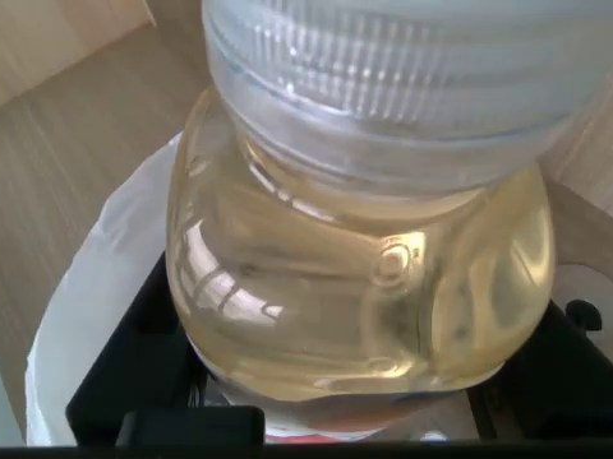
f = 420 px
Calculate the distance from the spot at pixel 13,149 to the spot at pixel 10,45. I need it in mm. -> around 124 millimeters
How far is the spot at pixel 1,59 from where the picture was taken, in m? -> around 0.464 meters
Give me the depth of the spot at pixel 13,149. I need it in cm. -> around 45.4 centimeters
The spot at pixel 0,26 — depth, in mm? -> around 443 millimeters
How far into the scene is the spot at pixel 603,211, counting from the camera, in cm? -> around 34.1 centimeters
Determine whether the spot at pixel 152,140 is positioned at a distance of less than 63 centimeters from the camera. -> yes
